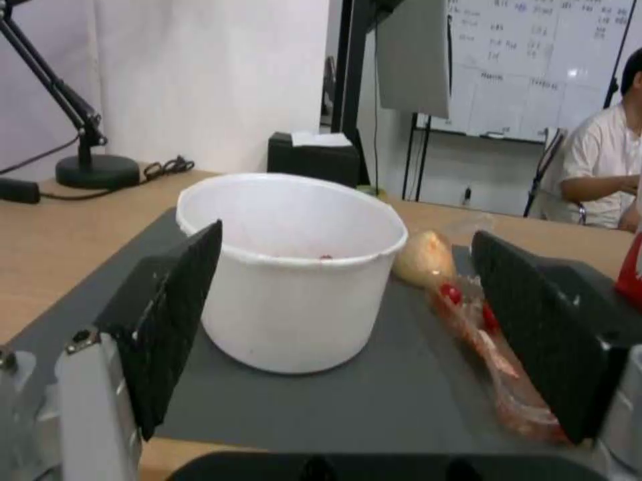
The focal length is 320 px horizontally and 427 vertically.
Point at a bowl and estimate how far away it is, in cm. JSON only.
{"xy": [294, 267], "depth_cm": 22.0}
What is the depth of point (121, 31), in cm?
72.2
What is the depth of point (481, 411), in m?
0.262
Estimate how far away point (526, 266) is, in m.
0.086
